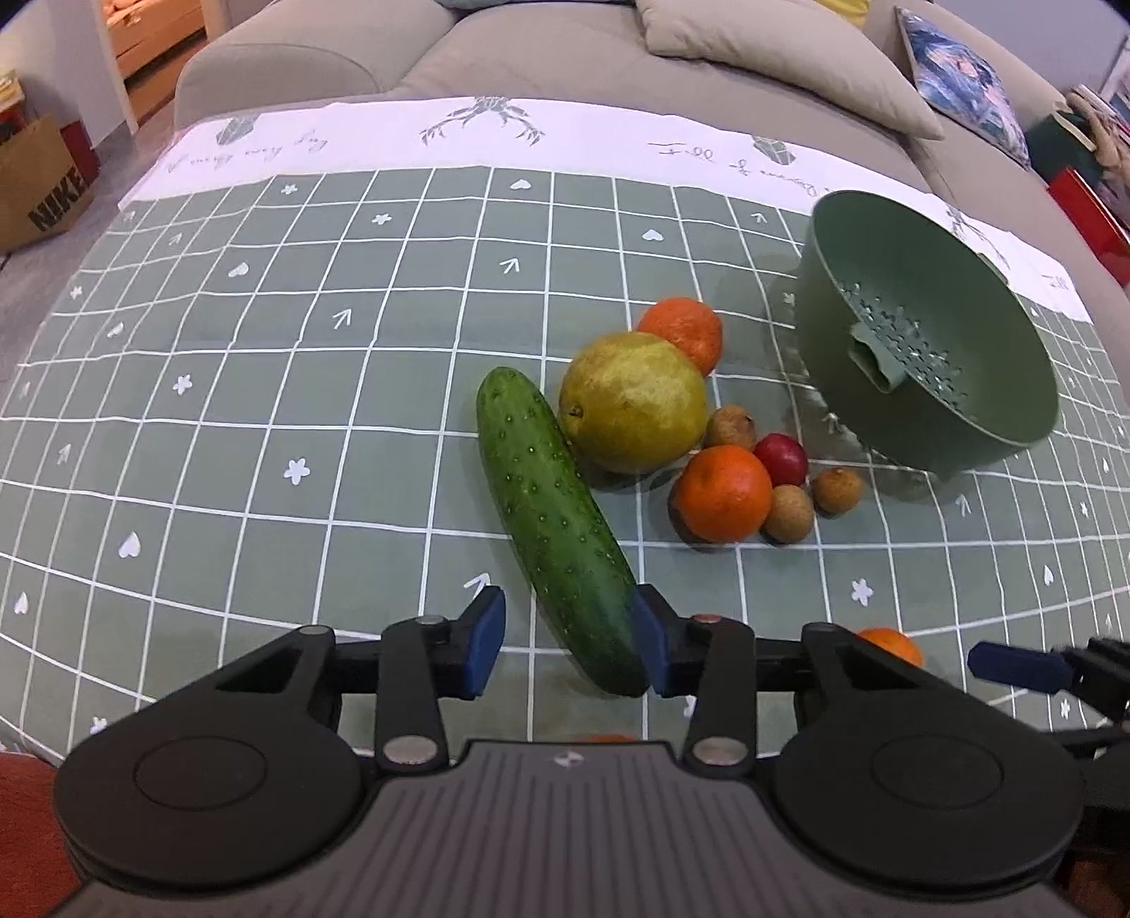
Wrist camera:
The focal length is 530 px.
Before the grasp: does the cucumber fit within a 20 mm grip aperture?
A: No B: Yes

A

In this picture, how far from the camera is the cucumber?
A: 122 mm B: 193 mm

B

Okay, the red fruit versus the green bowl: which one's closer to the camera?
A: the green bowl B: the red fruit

B

